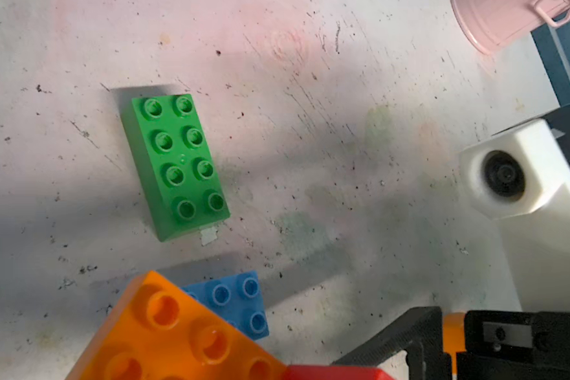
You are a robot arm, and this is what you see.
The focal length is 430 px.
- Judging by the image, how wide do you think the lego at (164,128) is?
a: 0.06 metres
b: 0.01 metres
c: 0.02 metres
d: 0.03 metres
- d: 0.03 metres
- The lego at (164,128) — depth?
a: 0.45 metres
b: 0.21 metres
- b: 0.21 metres
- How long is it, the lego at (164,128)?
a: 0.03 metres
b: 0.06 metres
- b: 0.06 metres
